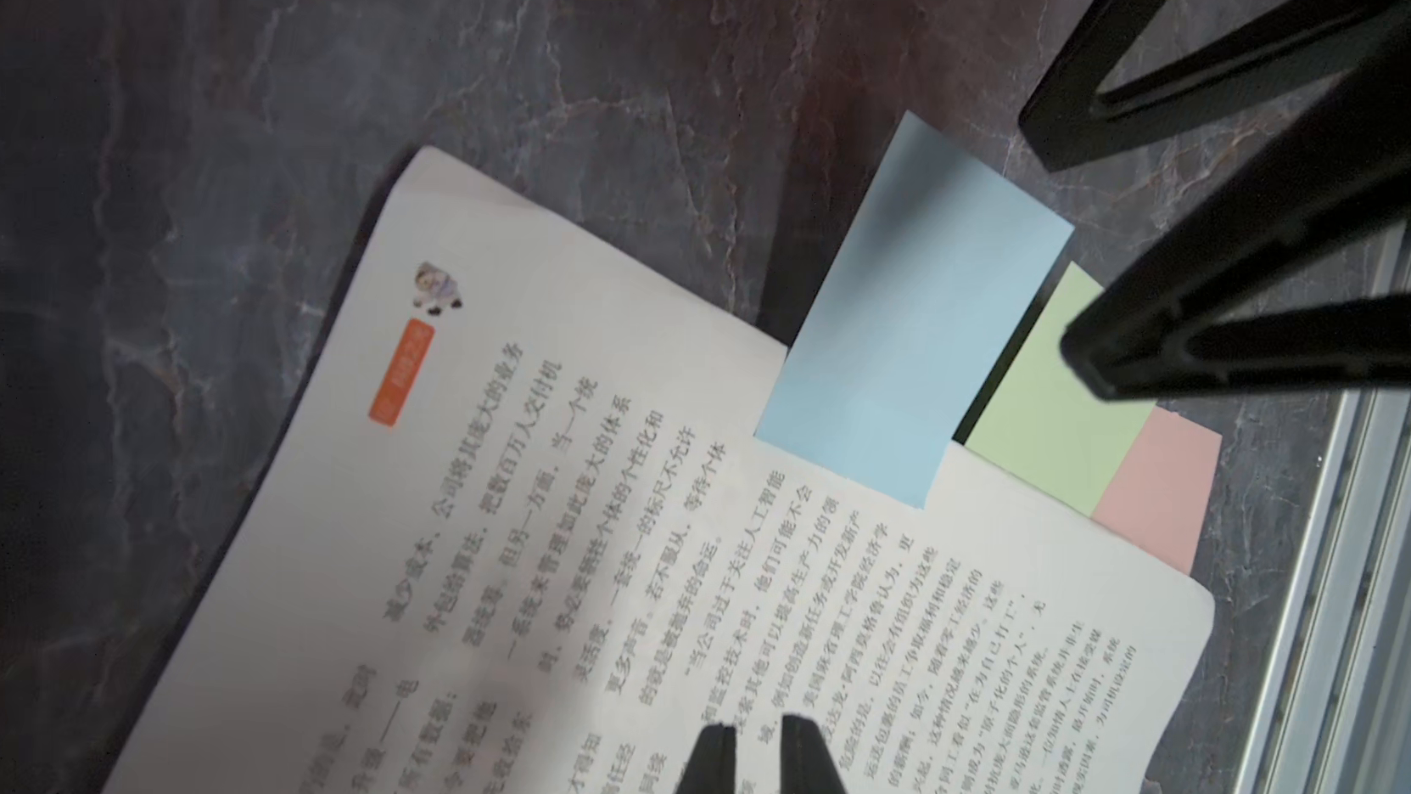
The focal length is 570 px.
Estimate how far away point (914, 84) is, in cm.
15.4
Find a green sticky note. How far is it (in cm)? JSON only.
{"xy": [1050, 434], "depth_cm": 17.0}
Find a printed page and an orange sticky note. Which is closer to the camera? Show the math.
Printed page: at (530, 571), depth ≈ 13.0 cm
Orange sticky note: at (1152, 504), depth ≈ 18.9 cm
Depths: 13.0 < 18.9
Answer: printed page
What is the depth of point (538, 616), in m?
0.131
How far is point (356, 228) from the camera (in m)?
0.119
